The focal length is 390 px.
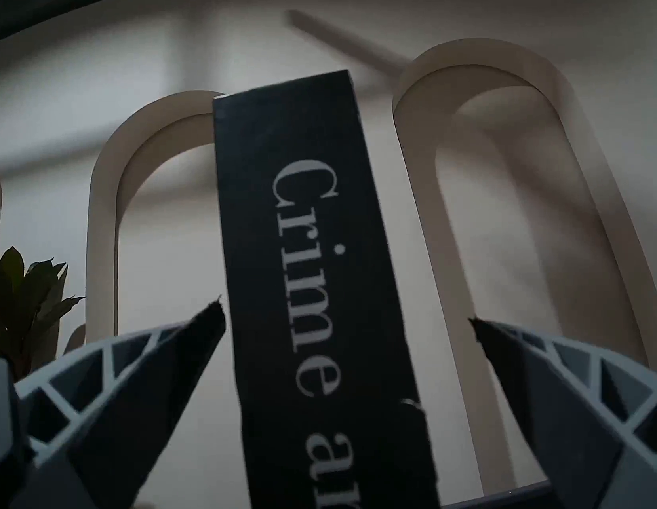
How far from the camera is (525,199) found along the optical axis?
5.056 ft

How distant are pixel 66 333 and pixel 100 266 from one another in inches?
11.56

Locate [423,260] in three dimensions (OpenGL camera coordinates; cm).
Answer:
(32.8, -2.9, -133.7)

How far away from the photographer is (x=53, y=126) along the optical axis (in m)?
1.662

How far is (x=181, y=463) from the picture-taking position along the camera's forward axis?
4.777ft

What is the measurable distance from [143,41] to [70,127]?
1.783 feet

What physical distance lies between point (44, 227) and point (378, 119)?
1.457m

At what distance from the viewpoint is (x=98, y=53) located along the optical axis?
174.7 centimetres

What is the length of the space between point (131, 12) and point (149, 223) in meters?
1.139

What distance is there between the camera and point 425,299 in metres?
1.305

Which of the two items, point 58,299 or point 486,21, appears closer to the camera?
point 58,299

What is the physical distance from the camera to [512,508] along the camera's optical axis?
27.6 centimetres

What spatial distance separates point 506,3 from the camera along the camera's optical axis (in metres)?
1.570

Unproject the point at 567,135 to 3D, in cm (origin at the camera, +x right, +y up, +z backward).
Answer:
(107.0, 51.8, -157.4)

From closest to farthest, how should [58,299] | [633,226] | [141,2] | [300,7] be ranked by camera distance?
[633,226]
[58,299]
[300,7]
[141,2]

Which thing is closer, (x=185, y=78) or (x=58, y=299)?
(x=58, y=299)

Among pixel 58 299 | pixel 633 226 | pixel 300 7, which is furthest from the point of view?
pixel 300 7

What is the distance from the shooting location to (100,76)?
5.595 ft

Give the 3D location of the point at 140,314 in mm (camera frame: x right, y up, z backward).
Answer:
(-783, -258, -1607)

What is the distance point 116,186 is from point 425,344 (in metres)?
1.504

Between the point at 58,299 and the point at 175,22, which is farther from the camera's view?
the point at 175,22

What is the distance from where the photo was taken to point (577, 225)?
4.880 feet

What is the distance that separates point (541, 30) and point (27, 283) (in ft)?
7.475
